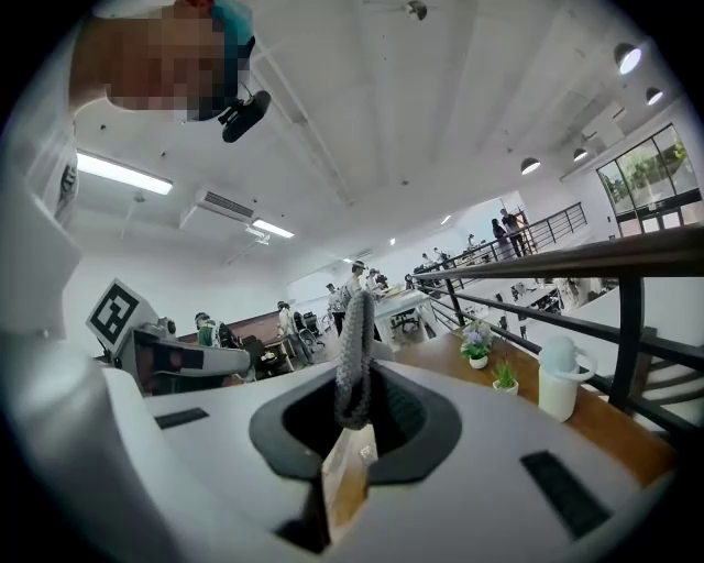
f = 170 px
Between the spot at <328, 153> and the cloth at <354, 350>, the one lying at greater depth is the spot at <328, 153>.
The spot at <469, 172> is at a depth of 322 cm.
Of the spot at <281, 185> and the spot at <341, 187>, the one sitting further away is the spot at <341, 187>.
Of the spot at <371, 389> and the spot at <311, 148>, the camera is farther from the spot at <311, 148>.
The spot at <235, 166> sits 180 cm from the camera.
The real-world distance between the cloth at <354, 350> and the spot at <235, 166> is approximately 292 cm.
